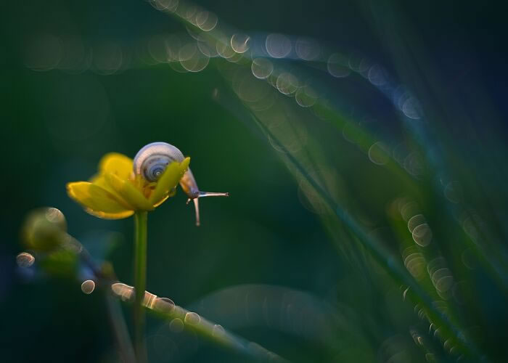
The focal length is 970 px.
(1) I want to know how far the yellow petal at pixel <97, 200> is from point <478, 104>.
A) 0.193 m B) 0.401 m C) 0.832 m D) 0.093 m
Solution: D)
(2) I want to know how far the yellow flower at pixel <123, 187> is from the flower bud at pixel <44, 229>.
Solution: 0.024 m.
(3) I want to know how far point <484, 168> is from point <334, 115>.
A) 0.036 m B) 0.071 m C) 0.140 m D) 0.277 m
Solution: A)
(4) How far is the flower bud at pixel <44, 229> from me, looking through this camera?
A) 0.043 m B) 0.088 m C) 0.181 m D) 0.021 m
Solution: C)
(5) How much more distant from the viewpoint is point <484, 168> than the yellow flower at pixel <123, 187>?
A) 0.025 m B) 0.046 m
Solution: A)
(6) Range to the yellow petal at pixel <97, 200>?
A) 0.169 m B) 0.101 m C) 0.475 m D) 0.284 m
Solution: A)
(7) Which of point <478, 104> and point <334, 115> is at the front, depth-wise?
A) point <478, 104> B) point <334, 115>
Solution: B)
